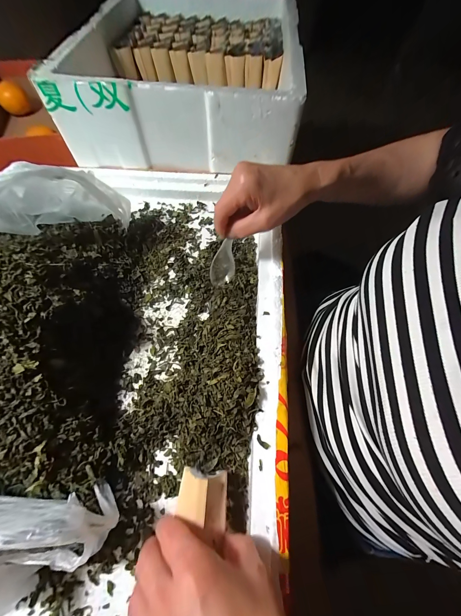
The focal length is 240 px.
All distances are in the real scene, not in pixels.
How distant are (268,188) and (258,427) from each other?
0.239 m

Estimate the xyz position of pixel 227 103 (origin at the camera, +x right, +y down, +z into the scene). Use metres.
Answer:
(-0.004, -0.272, 0.326)

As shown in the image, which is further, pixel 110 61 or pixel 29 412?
pixel 110 61

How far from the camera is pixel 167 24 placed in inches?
21.09

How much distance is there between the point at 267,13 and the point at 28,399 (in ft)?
2.882

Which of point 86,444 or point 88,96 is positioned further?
point 88,96

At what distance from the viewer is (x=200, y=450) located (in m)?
0.251

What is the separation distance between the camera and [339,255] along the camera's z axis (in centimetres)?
81.4

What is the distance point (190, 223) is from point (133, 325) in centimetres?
19.1

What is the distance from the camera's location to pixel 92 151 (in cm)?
39.8

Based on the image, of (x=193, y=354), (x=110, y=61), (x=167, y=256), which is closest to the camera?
(x=193, y=354)

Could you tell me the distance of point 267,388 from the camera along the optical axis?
0.866 feet

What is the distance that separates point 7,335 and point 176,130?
354 millimetres

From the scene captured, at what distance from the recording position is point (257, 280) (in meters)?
0.330

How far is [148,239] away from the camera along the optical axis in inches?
14.97

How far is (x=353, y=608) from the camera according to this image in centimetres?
24.0

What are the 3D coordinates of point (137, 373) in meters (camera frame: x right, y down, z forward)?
(-0.111, 0.078, 0.293)

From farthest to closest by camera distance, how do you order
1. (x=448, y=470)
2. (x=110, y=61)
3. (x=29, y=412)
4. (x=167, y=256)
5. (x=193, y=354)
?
(x=110, y=61), (x=167, y=256), (x=193, y=354), (x=29, y=412), (x=448, y=470)

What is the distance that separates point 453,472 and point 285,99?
41.0 centimetres

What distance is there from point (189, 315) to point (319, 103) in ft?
1.496

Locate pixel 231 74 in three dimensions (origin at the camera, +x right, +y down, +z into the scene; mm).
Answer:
(2, -507, 532)

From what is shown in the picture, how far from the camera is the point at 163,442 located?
259 millimetres

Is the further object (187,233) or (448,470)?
(187,233)
